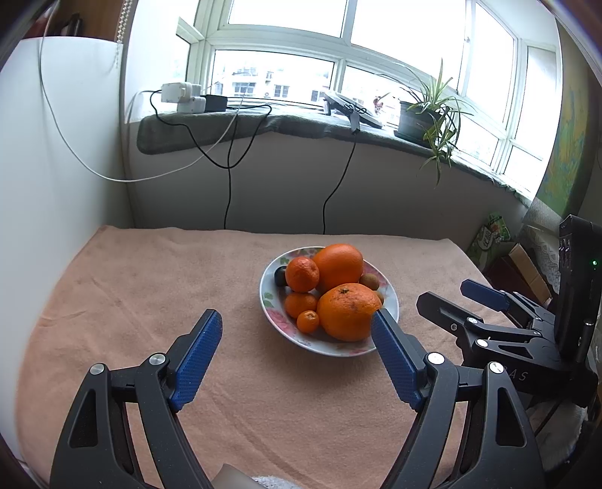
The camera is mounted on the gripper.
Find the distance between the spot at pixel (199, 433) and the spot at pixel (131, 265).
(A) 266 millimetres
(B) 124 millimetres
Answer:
(A)
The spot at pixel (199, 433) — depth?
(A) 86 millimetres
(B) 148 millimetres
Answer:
(B)
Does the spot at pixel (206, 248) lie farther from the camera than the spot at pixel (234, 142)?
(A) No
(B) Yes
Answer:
(A)
